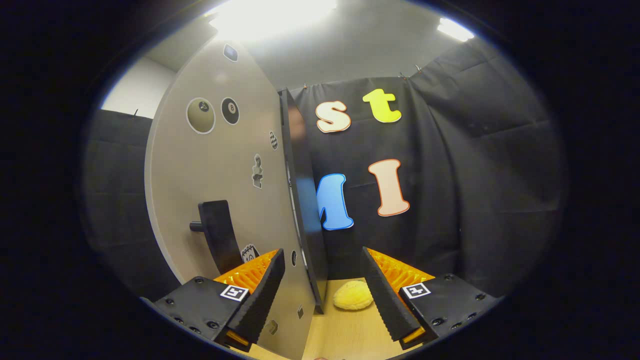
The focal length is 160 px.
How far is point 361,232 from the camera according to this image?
72.7cm

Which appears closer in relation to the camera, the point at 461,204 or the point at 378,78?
the point at 461,204

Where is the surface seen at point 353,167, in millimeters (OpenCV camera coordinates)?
(138, -100, 744)

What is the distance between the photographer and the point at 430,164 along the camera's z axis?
651 millimetres

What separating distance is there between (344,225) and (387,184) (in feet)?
0.95

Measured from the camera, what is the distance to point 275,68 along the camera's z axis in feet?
2.91

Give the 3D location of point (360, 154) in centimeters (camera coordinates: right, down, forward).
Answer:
(17.2, -17.0, 73.9)

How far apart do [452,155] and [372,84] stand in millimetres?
611

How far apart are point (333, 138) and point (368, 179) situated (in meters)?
0.28

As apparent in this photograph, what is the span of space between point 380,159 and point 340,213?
343 millimetres

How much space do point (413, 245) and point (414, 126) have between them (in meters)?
0.68

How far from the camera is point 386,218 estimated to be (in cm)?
70.7

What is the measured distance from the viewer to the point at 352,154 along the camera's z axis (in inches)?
29.39

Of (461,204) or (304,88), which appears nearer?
(461,204)

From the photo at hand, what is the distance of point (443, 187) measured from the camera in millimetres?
631

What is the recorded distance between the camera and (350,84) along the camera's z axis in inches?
29.69

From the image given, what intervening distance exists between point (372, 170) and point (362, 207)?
7.89 inches

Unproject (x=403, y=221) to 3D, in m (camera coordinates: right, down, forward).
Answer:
(0.374, 0.189, 0.689)

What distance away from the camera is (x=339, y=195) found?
2.420 ft

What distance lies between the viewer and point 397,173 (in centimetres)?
70.1
